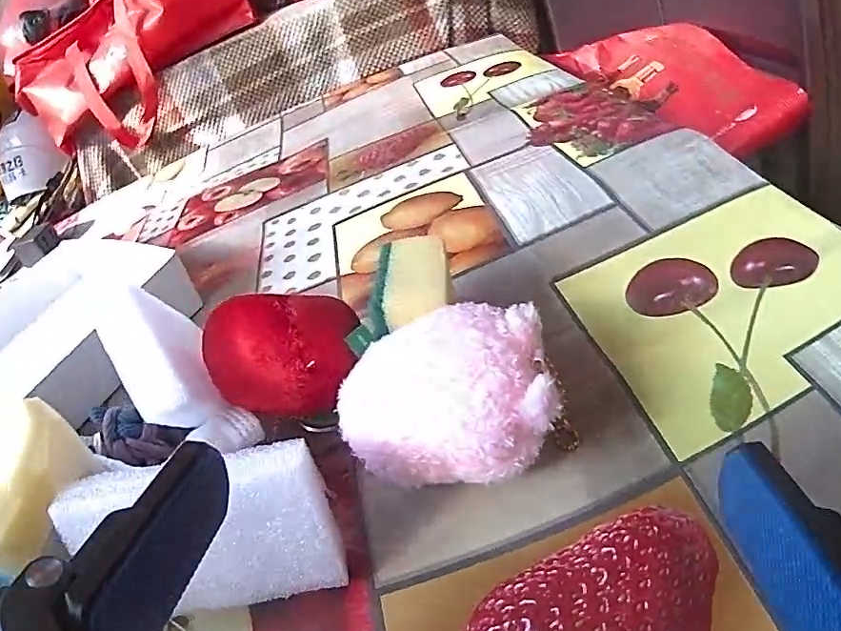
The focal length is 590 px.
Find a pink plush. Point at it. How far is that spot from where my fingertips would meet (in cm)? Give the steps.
Where the fingertips would meet: at (478, 437), depth ≈ 12.9 cm
Pink plush: at (451, 401), depth ≈ 17.0 cm
Ahead = object depth - fingertip depth = 17.0 - 12.9 = 4.1 cm
Right of the fingertips ≈ -0.7 cm
Down from the fingertips ≈ 0.1 cm
Straight-line distance = sqrt(ahead^2 + right^2 + down^2) = sqrt(4.1^2 + (-0.7)^2 + 0.1^2) = 4.2 cm
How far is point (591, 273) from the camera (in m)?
0.27
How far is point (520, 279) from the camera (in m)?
0.28
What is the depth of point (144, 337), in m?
0.18
